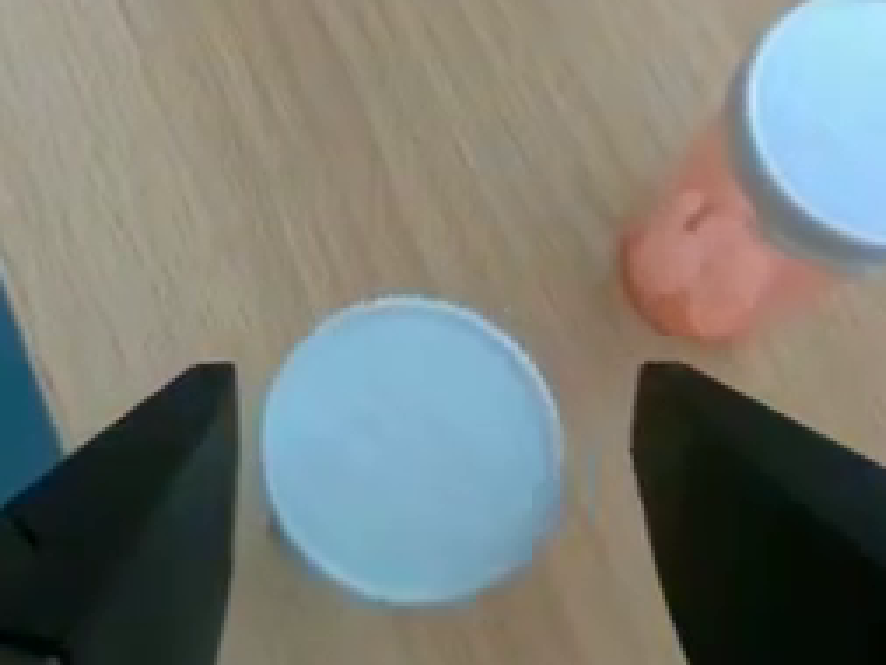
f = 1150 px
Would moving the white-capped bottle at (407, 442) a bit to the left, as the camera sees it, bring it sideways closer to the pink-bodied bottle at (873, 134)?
No
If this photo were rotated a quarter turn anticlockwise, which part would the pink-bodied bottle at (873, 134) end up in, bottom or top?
Top
